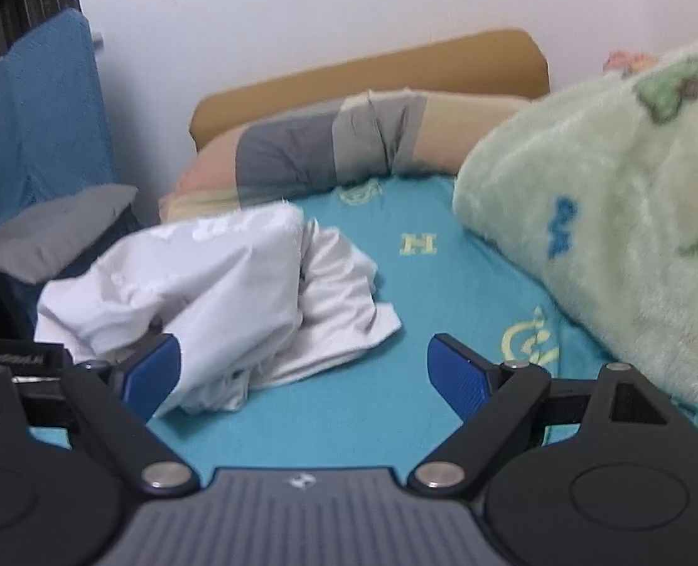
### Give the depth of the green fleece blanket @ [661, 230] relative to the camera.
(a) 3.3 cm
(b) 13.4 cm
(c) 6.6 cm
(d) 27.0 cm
d

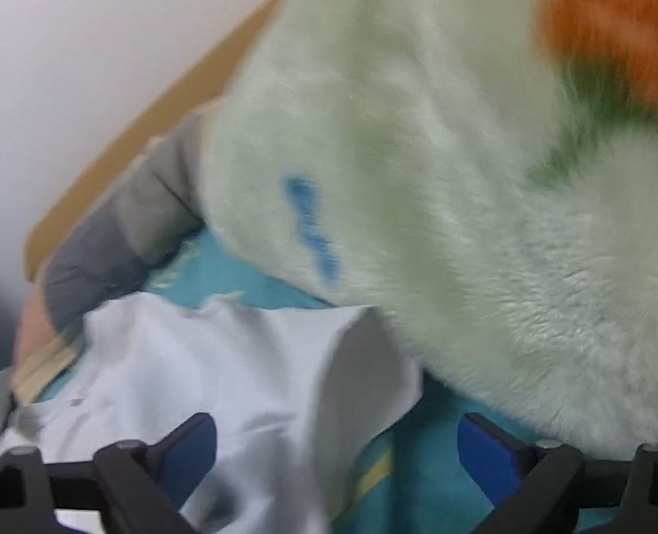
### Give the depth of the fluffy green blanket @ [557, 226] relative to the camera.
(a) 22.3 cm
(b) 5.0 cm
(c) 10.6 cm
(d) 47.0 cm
c

